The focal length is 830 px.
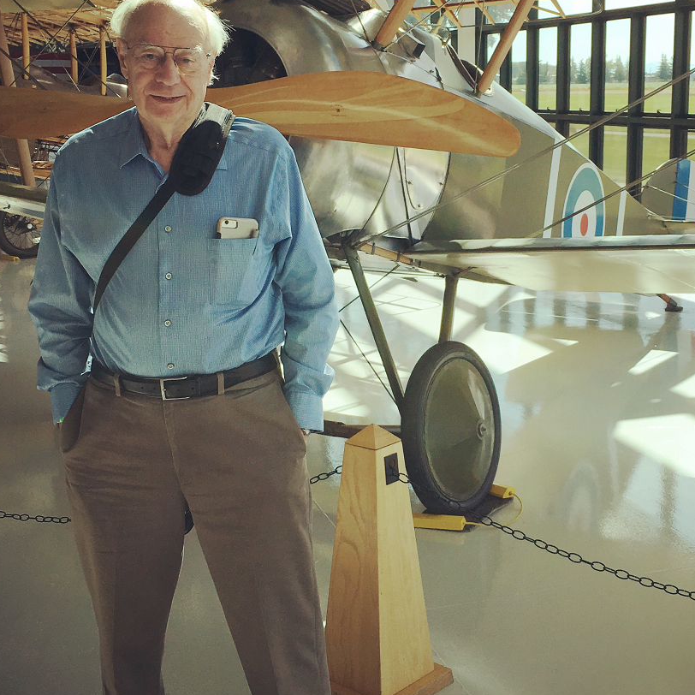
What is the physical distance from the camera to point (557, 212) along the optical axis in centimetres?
526

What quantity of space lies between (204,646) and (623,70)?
11.5 meters

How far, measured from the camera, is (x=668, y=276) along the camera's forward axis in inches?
140

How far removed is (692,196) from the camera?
8738 mm

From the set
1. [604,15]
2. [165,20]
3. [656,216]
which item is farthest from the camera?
[604,15]

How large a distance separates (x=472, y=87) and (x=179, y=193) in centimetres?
319

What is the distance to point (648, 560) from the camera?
3120 mm

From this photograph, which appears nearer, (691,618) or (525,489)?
(691,618)

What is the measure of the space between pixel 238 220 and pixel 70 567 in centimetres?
215

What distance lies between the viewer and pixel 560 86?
13.2 metres

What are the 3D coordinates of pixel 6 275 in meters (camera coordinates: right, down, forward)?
(-4.03, -0.87, 10.08)

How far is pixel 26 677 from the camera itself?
248 cm

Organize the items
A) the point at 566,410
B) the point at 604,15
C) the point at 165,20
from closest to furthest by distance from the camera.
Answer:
the point at 165,20 < the point at 566,410 < the point at 604,15

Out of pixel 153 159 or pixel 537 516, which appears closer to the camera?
pixel 153 159

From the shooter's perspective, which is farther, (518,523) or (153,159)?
(518,523)

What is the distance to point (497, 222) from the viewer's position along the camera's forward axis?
4.65 m

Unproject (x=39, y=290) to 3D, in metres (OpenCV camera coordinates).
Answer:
(-0.59, -0.11, 1.65)

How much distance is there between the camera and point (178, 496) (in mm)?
1621

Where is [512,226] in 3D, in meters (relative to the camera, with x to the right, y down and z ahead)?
(0.97, -0.71, 4.80)

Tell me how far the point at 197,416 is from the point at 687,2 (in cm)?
1110

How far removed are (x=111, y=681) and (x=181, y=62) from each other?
1221mm

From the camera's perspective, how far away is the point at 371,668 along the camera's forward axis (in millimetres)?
2276

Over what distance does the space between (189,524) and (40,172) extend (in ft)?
31.0
